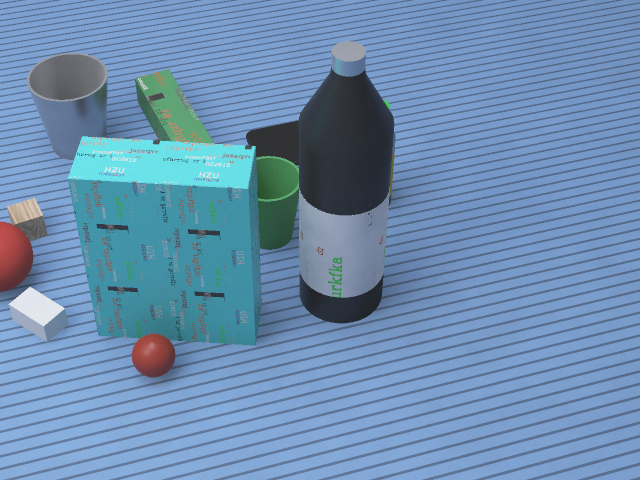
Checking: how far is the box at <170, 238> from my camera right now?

105.9 cm

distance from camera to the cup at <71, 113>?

129.5 cm

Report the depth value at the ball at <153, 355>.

110.2 cm

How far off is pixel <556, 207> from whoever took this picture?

131.0 cm

